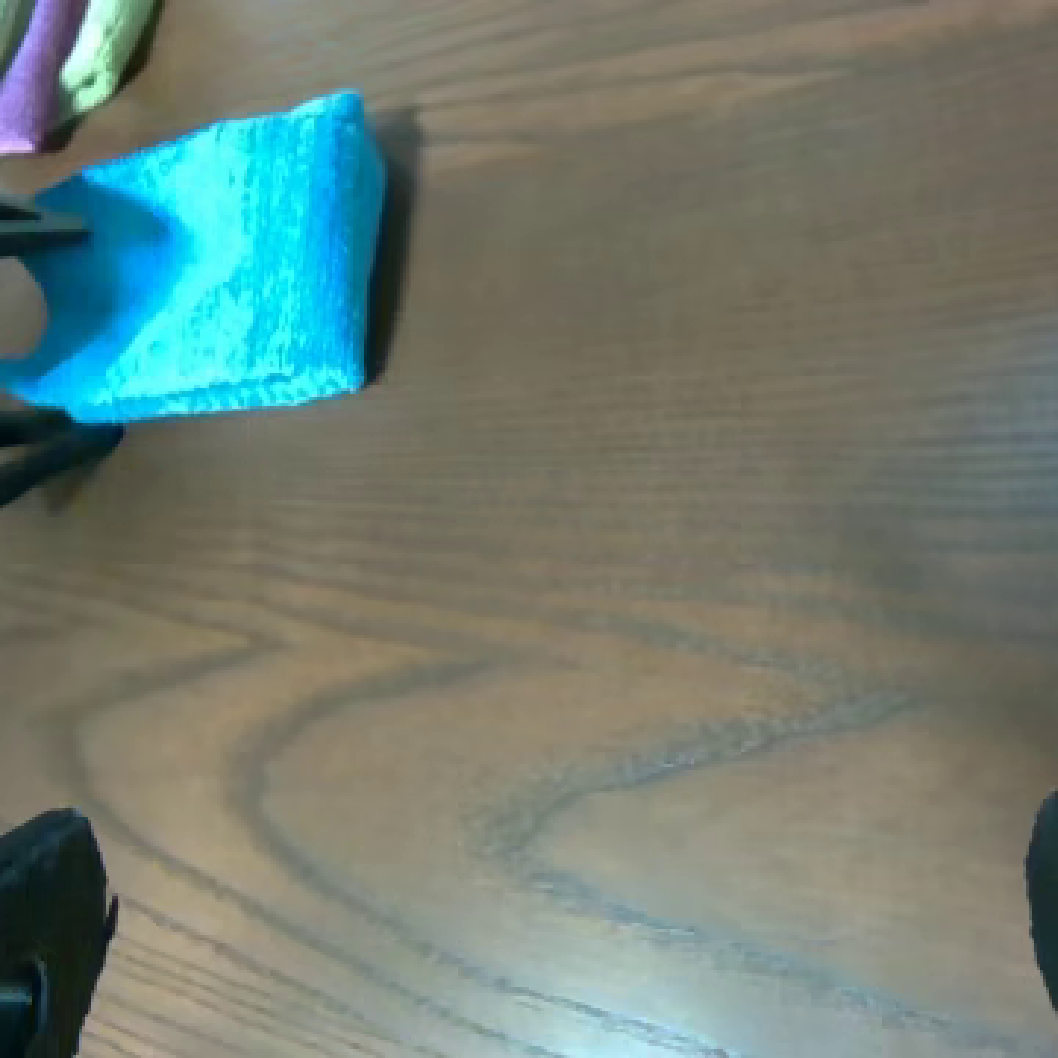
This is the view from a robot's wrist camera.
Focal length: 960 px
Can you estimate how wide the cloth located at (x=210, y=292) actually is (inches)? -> The cloth located at (x=210, y=292): about 3.9 inches.
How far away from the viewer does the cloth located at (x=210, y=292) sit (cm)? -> Depth: 33.0 centimetres.
